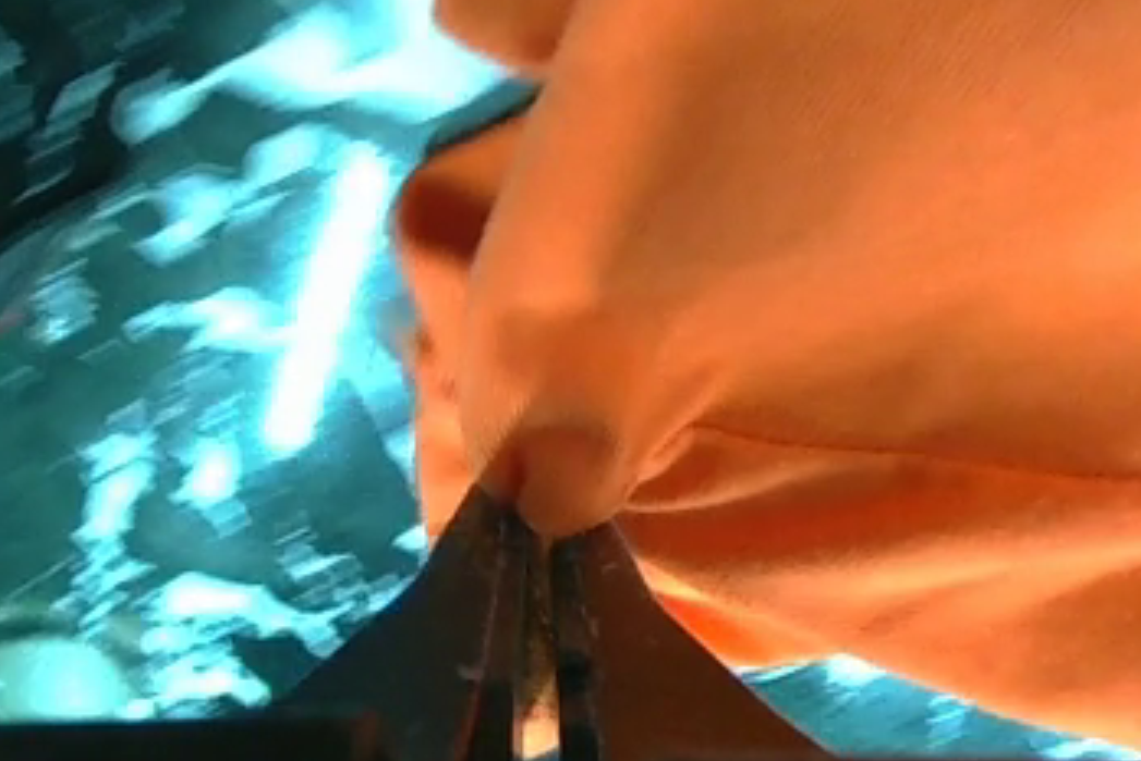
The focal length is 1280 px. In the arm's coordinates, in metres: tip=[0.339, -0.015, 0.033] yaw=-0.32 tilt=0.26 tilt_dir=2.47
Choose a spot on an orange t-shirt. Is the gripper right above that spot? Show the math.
Orange t-shirt: at (985, 125)
Going straight down, the gripper lands at: (592, 397)
Gap right in the picture ≈ 0.037 m
Gap up in the picture ≈ 0.053 m
Picture right, in the arm's axes = (cos(yaw), sin(yaw)) = (cos(-0.32), sin(-0.32)) = (0.949, -0.315)
Picture up, in the arm's axes = (-sin(yaw), cos(yaw)) = (0.315, 0.949)
Move = gap right × picture right + gap up × picture up = 0.037 × (0.949, -0.315) + 0.053 × (0.315, 0.949) = (0.052, 0.039) m
Goal = tip + move = (0.339, -0.015) + (0.052, 0.039) = (0.391, 0.024) m
Length of the move = √(0.052² + 0.039²) = 0.065 m
Lined up (within 0.02 m)? 0.065 ≥ 0.02, so no
